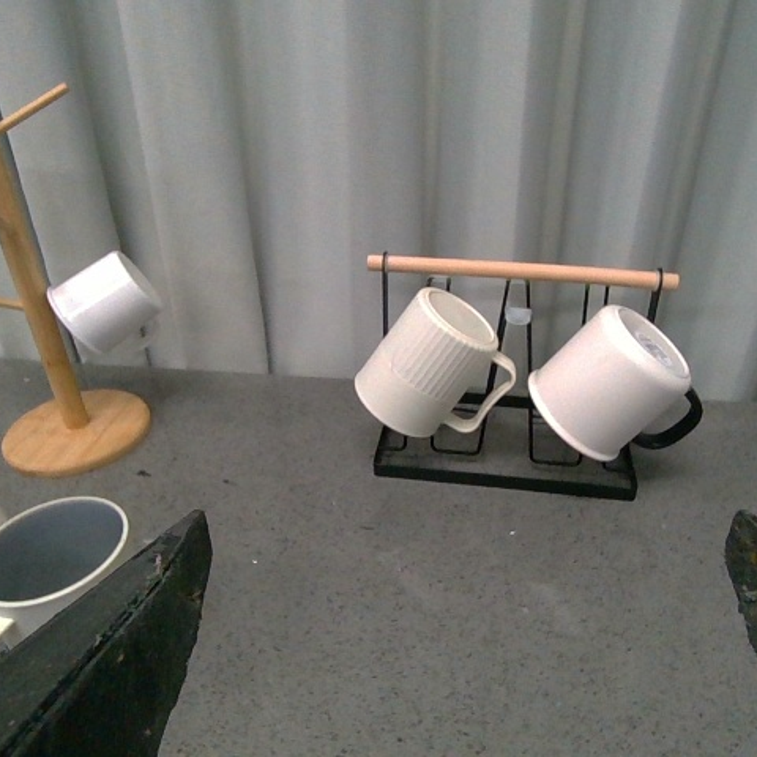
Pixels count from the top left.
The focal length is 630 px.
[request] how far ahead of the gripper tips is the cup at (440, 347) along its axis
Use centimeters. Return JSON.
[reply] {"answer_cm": 34.0}
